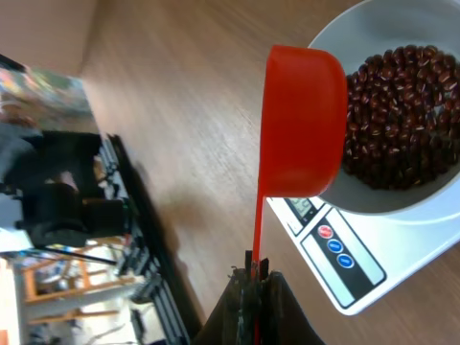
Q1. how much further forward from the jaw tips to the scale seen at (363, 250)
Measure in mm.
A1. 119mm in the pointing direction.

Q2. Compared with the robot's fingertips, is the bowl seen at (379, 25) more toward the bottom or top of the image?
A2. The bowl seen at (379, 25) is nearer the top of the image than the robot's fingertips.

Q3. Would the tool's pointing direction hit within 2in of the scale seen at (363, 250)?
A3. No

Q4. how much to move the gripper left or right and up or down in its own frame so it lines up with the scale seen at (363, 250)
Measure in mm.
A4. It's 75mm right and 82mm down.

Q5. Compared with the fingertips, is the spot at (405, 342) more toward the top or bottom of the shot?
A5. The spot at (405, 342) is nearer the bottom of the shot than the fingertips.

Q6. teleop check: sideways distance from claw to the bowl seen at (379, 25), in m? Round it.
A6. Looks like 0.07m right.

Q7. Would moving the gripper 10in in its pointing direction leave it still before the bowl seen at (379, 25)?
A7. No

